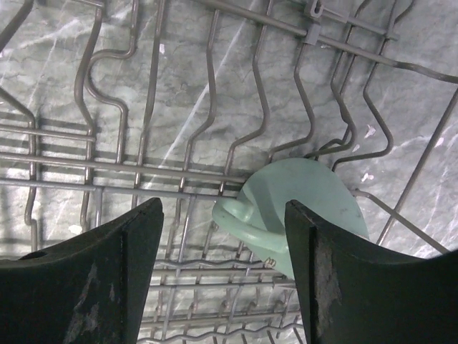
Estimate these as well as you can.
(1) To end up at the mint-green mug at (252, 216), does the dish rack at (240, 317) have to move farther from the camera or closer to it?
Solution: Closer.
(2) moving the gripper right: does that increase its distance from the mint-green mug at (252, 216)?
Solution: No.
(3) Relative to the photo, should the mint-green mug at (252, 216) be pushed down or up so it arrives at the dish rack at (240, 317)?
Solution: Down.
